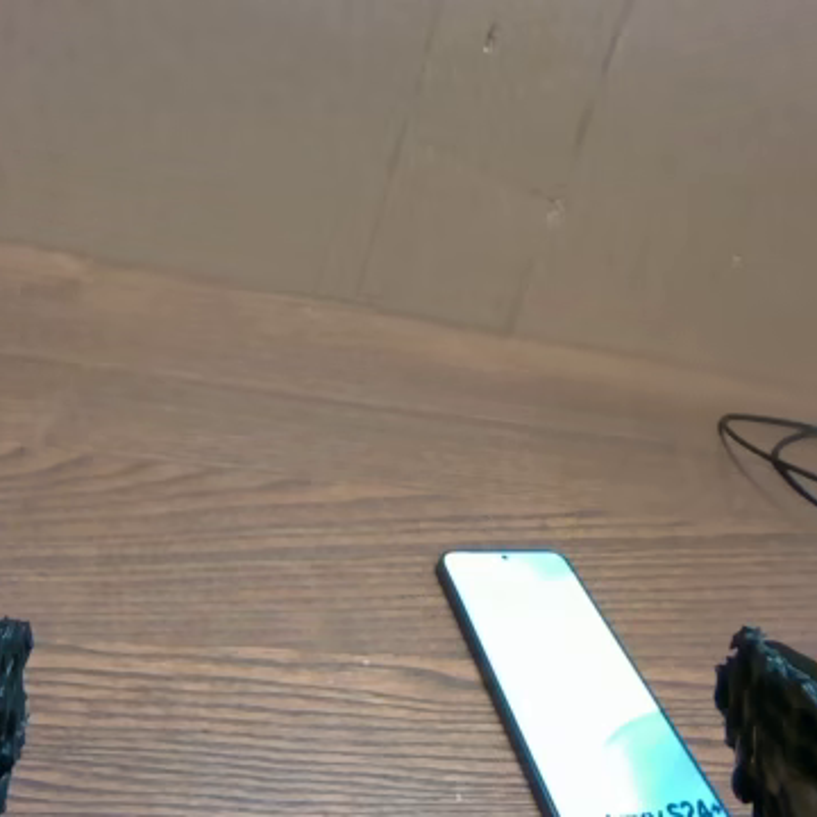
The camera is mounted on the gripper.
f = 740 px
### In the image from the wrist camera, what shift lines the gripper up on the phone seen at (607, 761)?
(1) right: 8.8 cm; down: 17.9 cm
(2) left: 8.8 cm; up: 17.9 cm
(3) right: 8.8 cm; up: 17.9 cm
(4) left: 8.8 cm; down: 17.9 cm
(1)

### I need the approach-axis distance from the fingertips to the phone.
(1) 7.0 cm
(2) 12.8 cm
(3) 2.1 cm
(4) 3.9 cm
(2)

